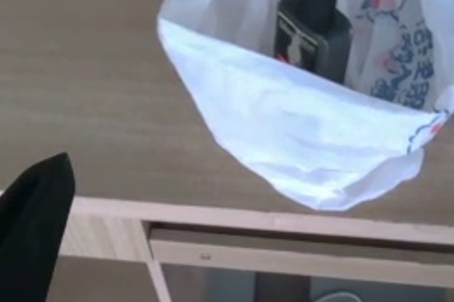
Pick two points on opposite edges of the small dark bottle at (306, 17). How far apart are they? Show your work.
Real span: about 5.9 cm
Opposite edges: (278, 12), (350, 27)
Span in the image = sqrt((350 - 278)^2 + (27 - 12)^2) = 74 px
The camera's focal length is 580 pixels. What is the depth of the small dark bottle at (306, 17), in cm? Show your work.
Depth = focal length * real span / span in the image = 580 * 5.9 / 74 = 46.2 cm
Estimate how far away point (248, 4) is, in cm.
56.4
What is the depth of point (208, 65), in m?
0.428
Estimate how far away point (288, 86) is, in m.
0.419
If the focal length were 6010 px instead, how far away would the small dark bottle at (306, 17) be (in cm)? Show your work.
Depth = focal length * real span / span in the image = 6010 * 5.9 / 74 = 479.2 cm
